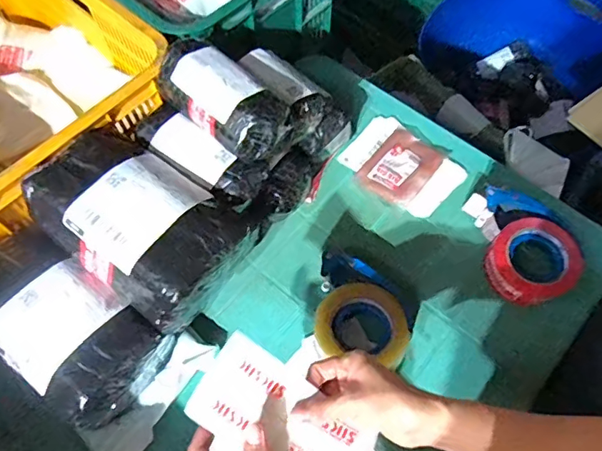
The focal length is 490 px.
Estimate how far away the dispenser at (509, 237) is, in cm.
68.5
